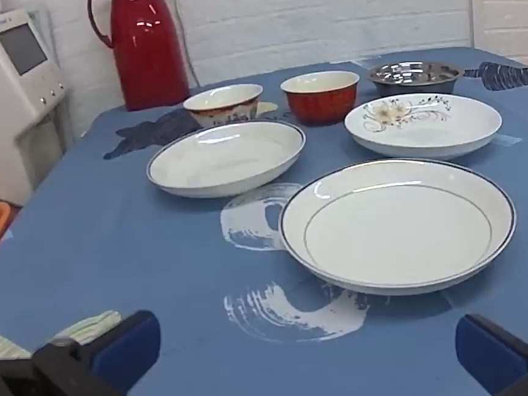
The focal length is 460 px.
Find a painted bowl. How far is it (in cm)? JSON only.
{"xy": [231, 109], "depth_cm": 58.8}
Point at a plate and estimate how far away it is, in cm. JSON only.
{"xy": [398, 225], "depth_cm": 36.0}
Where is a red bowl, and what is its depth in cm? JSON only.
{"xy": [320, 98], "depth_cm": 57.5}
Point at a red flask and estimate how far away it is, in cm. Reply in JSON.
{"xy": [143, 43], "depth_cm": 79.0}
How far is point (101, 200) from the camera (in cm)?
50.1
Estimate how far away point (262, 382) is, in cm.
25.2
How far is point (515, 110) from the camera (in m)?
0.588
